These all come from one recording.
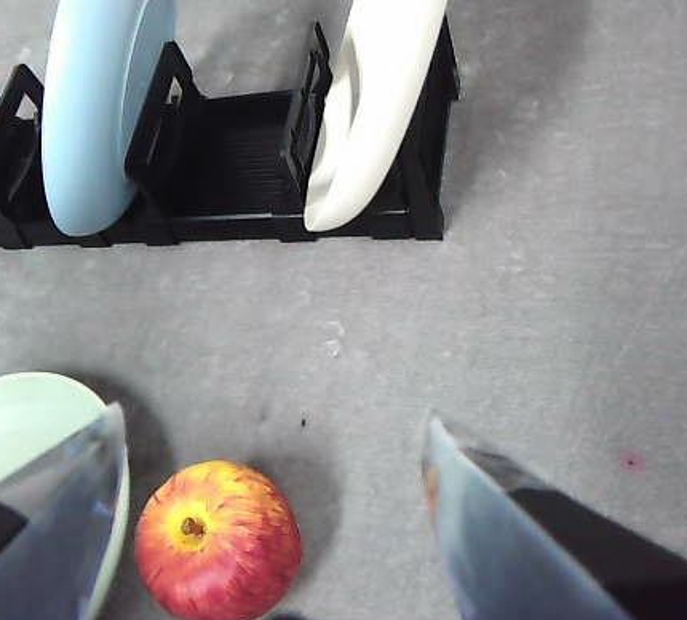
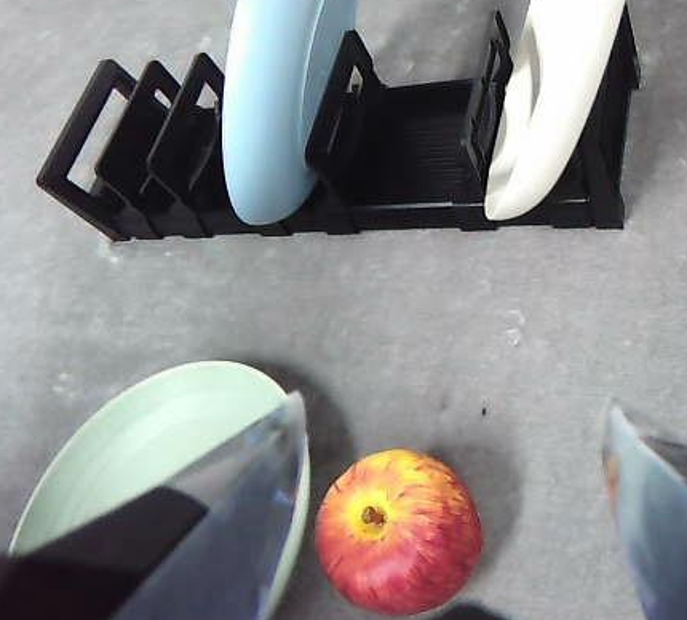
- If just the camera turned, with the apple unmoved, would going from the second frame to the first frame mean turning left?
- No.
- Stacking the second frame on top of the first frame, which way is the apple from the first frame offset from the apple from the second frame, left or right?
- Left.
